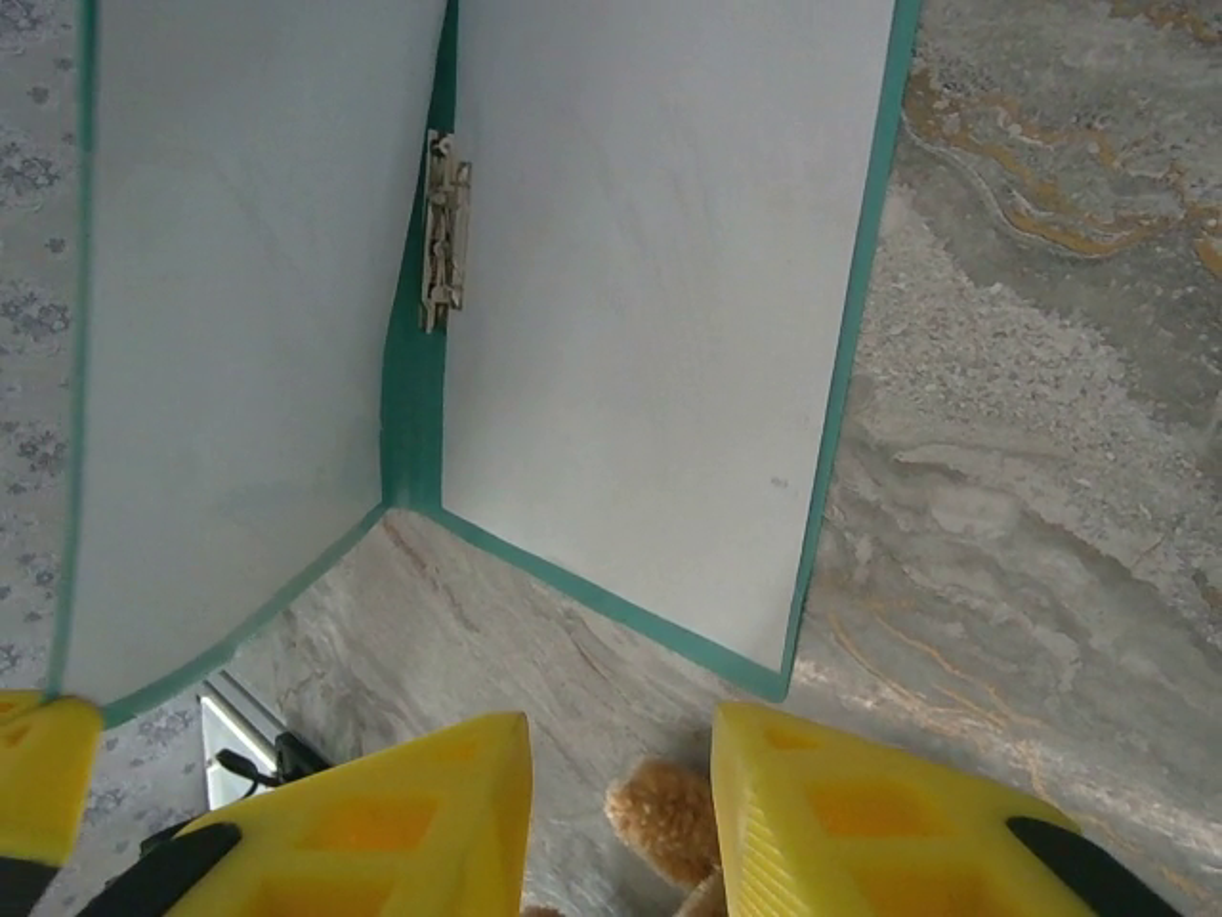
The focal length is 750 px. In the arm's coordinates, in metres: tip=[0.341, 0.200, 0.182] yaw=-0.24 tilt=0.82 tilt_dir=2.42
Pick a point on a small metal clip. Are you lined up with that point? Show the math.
Small metal clip: at (445, 230)
Going straight down, the gripper lands at: (1014, 534)
Offset right in the image ≈ -0.261 m
Offset up in the image ≈ 0.125 m
Image right, in the arm's axes = (cos(yaw), sin(yaw)) = (cos(-0.24), sin(-0.24)) = (0.971, -0.238)
Image up, in the arm's axes = (-sin(yaw), cos(yaw)) = (0.238, 0.971)
Move = offset right × image right + offset up × image up = -0.261 × (0.971, -0.238) + 0.125 × (0.238, 0.971) = (-0.224, 0.183) m
Goal = tip + move = (0.341, 0.200) + (-0.224, 0.183) = (0.117, 0.383) m
Distance to move = √((-0.224)² + 0.183²) = 0.289 m
Lined up (within 0.02 m)? 0.289 ≥ 0.02, so no
